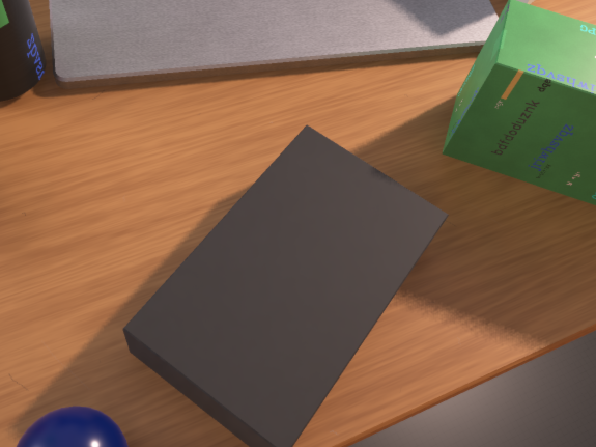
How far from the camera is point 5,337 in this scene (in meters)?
0.36

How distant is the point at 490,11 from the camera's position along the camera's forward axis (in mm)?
533

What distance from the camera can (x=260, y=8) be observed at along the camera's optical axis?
501 mm

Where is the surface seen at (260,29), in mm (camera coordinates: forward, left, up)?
(490, 29, 150)

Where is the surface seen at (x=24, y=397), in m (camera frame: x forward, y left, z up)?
(0.350, 0.153, -0.098)

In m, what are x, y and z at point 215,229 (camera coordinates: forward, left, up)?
(0.368, 0.048, -0.004)

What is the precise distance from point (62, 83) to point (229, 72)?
12.1cm

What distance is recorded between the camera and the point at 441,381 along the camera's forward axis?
1.278 feet

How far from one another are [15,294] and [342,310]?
197mm

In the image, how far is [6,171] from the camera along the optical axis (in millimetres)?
415

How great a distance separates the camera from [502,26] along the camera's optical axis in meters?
0.41

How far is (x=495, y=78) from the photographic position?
0.40m

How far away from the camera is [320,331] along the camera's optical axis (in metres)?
0.35

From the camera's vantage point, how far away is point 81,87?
0.45 m
